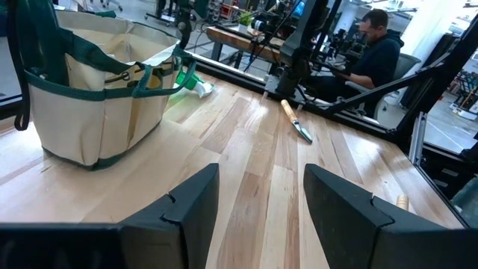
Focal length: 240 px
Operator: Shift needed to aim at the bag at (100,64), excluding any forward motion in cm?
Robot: 14.2 cm left / 4.2 cm up
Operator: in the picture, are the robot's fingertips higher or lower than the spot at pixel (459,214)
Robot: higher
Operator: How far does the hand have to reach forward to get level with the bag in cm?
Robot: 13.7 cm
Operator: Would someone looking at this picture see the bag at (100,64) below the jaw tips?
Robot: no
